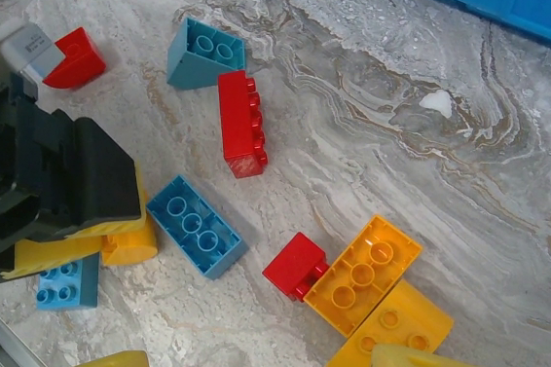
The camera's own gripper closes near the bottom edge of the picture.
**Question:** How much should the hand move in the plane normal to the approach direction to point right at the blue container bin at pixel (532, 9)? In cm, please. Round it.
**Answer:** The gripper should go 16 cm to the right and 9 cm up.

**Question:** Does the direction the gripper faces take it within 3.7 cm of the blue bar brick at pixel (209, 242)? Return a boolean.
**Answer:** False

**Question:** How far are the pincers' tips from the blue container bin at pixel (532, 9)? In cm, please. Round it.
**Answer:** Distance is 26 cm.

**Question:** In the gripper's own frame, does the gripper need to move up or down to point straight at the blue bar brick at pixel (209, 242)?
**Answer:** In the gripper's frame, the vertical direction toward the blue bar brick at pixel (209, 242) is down.

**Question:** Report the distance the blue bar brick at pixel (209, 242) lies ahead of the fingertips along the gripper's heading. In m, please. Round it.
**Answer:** 0.14 m.

